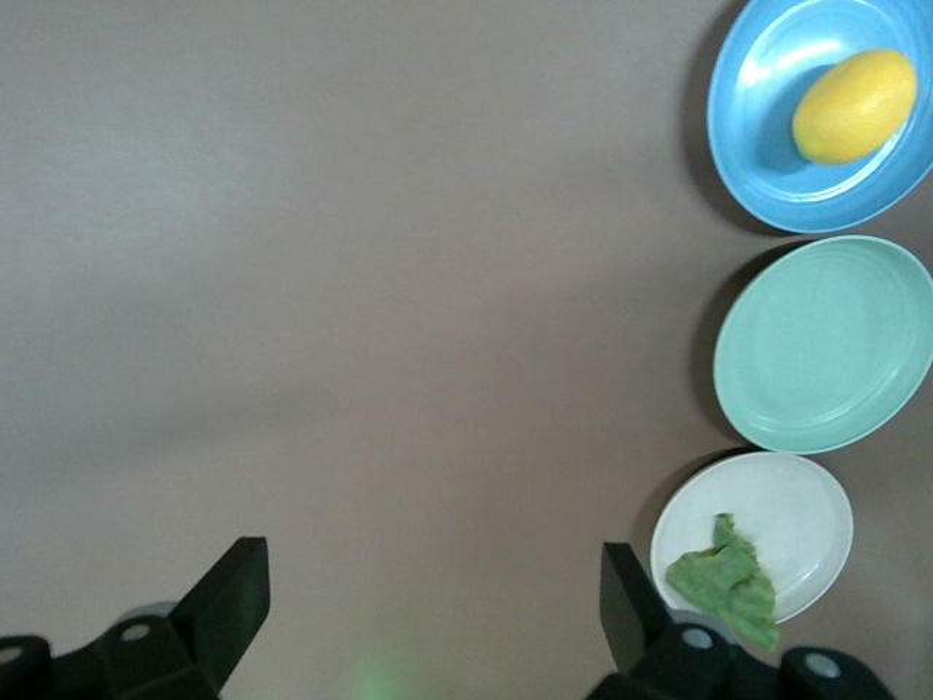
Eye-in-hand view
Along the gripper's pointing direction, the lemon lies ahead of the fingertips by 227mm.
Lining my fingers up with the lemon takes a sideways move of 268mm right.
